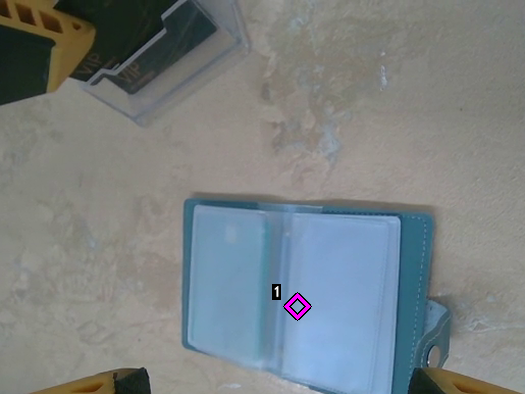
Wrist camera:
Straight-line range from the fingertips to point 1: 13.5 cm.
